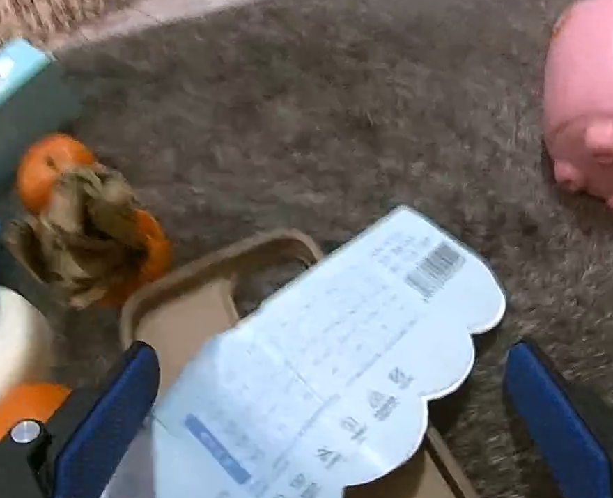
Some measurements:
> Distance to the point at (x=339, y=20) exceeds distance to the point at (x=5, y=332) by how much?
10.6 centimetres
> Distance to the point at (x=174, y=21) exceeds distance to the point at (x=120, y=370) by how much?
17.4 centimetres
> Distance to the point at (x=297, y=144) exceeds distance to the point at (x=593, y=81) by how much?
6.5 centimetres
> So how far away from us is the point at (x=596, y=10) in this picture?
12.3 centimetres
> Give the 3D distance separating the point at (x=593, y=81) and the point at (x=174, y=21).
27.0 centimetres
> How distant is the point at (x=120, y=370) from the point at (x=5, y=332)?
7.8 centimetres
